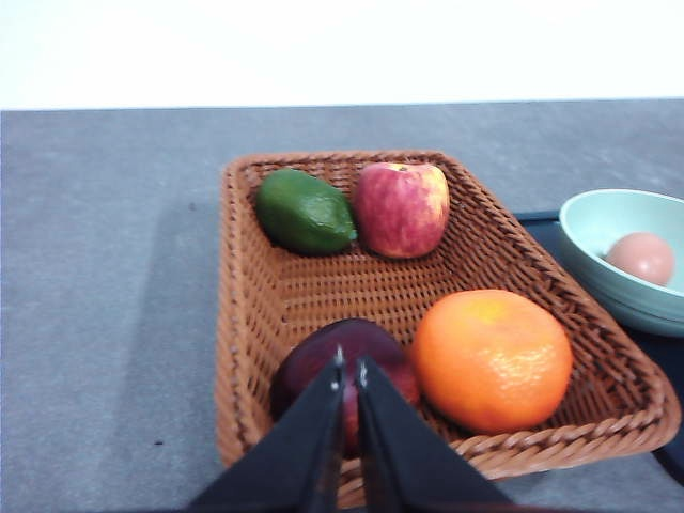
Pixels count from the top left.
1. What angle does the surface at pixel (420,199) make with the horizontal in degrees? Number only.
58
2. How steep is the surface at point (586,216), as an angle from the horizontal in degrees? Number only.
60
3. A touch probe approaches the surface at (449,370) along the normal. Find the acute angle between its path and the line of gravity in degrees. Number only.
60
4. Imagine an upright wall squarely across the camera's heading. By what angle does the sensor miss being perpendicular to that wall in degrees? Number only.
55
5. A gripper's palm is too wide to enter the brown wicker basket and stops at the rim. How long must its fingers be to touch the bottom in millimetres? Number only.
55
